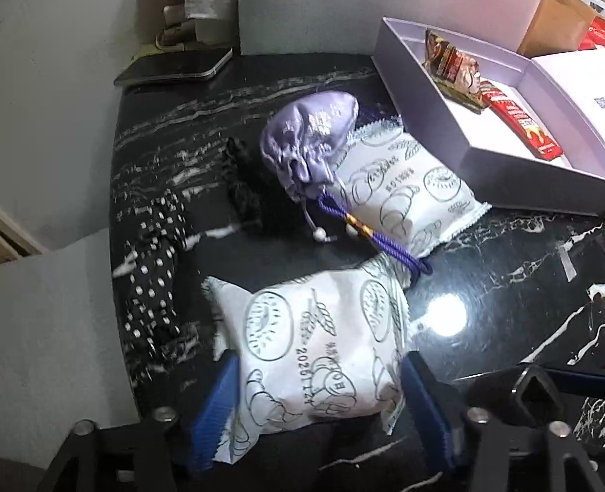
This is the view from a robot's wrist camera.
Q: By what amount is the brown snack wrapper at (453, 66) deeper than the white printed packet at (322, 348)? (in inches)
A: 5.5 inches
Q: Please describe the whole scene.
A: A gripper with blue inner pads reaches toward a printed packet on a dark, shiny table. Around it are another similar packet, a small satin pouch, a spotted piece of fabric and an open box with wrapped items inside. A dark, flat device lies near the far edge of the table.
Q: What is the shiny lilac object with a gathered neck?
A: A small drawstring pouch
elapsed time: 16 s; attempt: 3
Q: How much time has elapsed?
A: 16 s
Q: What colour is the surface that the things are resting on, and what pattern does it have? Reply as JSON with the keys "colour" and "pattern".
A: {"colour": "black", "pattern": "white marble-like veins"}
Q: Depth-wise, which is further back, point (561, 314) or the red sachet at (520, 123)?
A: The red sachet at (520, 123)
